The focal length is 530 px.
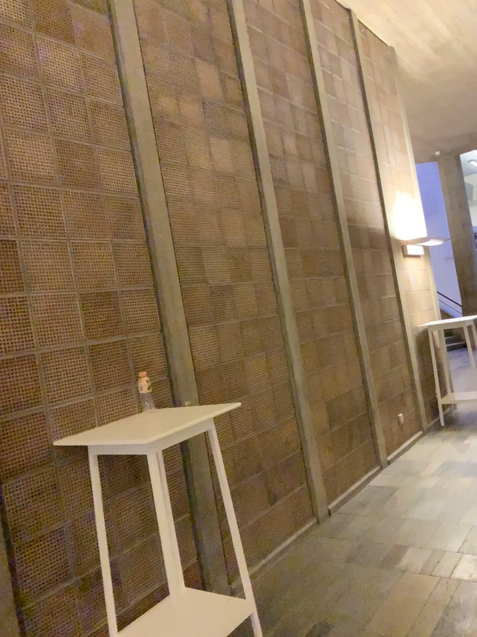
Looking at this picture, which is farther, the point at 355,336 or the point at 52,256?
the point at 355,336

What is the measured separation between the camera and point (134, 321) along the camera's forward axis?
2.81 metres

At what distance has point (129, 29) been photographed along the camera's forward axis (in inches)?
119

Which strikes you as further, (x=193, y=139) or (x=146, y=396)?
(x=193, y=139)

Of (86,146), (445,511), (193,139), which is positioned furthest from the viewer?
(445,511)

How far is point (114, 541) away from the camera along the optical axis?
256 cm

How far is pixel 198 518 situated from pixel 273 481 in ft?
2.72

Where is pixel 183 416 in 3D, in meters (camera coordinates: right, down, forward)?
(-0.25, 0.45, 2.46)

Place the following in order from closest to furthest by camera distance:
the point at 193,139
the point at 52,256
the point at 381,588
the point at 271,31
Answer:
the point at 52,256 → the point at 381,588 → the point at 193,139 → the point at 271,31

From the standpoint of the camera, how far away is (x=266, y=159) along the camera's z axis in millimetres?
4090

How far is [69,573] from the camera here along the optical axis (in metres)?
2.32

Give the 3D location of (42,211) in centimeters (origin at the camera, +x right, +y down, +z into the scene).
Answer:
(-91, -49, 245)

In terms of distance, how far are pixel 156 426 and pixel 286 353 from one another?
5.76 ft

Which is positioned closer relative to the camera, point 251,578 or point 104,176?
point 104,176

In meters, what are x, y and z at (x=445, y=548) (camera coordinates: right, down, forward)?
(1.25, 1.39, 3.23)

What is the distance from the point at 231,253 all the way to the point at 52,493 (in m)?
1.92

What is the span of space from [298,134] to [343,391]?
2.26 metres

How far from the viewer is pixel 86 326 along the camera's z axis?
2566mm

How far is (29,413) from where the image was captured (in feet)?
7.44

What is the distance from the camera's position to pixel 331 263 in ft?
15.6

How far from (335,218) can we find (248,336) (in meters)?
1.92

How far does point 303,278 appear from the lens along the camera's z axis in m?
4.31

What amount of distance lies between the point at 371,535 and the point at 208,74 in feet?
10.9
